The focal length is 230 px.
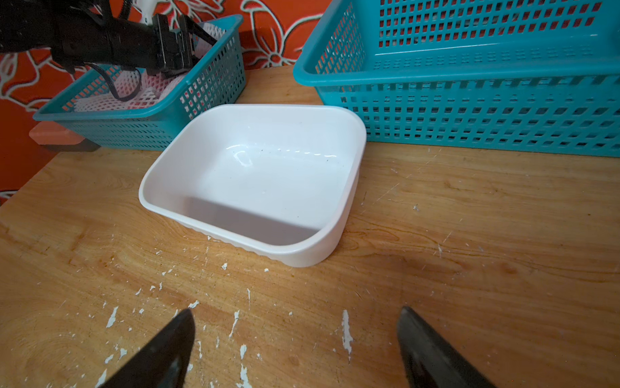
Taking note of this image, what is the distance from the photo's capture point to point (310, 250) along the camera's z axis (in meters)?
0.177

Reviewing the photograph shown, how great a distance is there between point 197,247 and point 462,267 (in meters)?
0.276

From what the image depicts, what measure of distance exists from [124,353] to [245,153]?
0.257m

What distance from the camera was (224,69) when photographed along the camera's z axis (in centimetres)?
37.8

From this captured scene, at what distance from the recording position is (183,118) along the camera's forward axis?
0.317m

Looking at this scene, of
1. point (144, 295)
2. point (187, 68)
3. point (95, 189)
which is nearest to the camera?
point (144, 295)

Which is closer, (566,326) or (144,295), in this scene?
(566,326)

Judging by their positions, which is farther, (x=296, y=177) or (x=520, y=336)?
(x=296, y=177)

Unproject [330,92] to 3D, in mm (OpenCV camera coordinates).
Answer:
(20, -99, 238)

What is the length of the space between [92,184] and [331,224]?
0.496 metres

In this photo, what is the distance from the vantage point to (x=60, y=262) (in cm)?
31.4

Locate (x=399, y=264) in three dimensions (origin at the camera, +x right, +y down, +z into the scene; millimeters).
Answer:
(79, 59, 212)

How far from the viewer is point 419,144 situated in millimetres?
276

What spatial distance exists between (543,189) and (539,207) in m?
0.021

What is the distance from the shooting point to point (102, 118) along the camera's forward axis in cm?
30.7

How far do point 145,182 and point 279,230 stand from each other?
0.167 m

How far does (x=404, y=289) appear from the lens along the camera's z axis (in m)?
0.200

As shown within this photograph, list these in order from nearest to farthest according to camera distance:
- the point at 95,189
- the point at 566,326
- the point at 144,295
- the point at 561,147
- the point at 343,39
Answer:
the point at 566,326 < the point at 561,147 < the point at 144,295 < the point at 343,39 < the point at 95,189

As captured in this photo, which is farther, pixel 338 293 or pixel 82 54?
pixel 82 54

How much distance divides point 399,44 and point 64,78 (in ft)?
2.692

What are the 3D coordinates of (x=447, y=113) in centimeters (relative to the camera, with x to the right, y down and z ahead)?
(13.0, -7.2, 22.3)

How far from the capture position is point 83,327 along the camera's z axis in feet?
0.808

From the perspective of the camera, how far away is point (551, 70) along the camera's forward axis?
15.6cm
